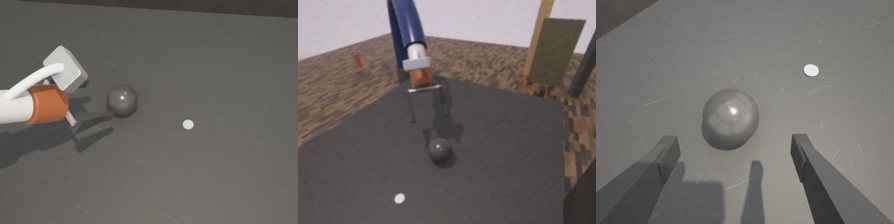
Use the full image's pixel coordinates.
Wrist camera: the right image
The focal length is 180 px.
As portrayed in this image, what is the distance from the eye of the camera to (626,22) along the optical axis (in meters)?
0.35

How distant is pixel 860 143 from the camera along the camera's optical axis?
0.23 metres

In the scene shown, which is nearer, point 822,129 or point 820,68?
point 822,129

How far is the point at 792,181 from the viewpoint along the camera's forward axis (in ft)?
0.70

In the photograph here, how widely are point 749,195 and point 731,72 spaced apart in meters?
0.18

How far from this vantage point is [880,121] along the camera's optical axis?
239 millimetres

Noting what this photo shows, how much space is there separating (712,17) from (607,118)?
244mm

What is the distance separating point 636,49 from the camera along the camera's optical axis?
31.6 cm

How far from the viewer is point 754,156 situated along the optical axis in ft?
0.75

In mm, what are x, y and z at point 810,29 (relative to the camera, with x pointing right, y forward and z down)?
(114, 315, -142)

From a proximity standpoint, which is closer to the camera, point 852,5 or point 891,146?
point 891,146

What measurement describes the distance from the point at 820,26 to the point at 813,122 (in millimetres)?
182

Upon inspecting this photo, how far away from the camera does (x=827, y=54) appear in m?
0.29

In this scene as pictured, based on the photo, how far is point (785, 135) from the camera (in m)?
0.24

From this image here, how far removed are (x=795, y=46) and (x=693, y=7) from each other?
215mm

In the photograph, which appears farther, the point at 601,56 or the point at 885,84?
the point at 601,56

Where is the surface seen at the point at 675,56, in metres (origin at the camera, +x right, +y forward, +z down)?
(-0.116, 0.304, -0.091)
